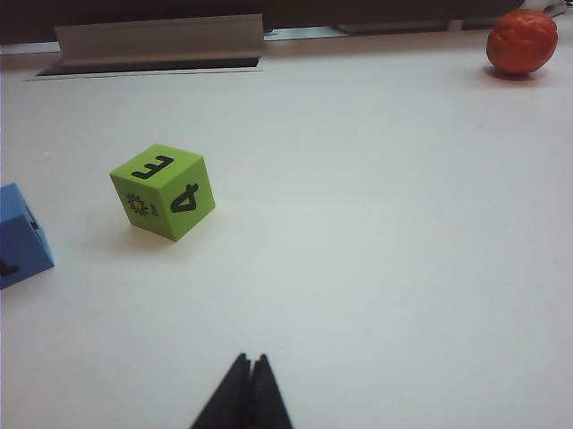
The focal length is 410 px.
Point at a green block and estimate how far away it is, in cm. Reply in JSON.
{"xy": [162, 185], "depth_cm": 28.8}
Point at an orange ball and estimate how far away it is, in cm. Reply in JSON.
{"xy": [522, 40], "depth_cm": 47.7}
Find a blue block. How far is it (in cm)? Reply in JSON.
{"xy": [24, 250], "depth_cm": 28.5}
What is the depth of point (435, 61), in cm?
58.7
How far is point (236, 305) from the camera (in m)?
0.262
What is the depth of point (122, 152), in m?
0.440
